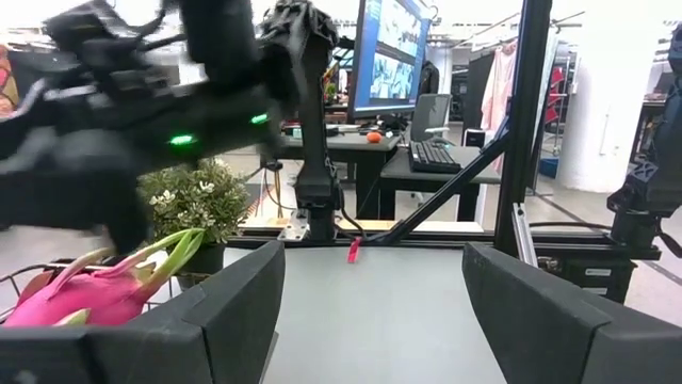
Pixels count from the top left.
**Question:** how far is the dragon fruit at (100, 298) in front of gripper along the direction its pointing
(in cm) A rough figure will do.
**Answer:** Estimated 14 cm.

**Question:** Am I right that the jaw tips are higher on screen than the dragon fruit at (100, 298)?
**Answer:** Yes.

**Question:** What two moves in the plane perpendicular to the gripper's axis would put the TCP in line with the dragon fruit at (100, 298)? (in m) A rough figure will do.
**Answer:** You'd move 0.21 m to the left and 0.12 m down.

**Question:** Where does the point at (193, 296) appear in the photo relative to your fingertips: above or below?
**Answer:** In the photo, the point at (193, 296) is below the fingertips.

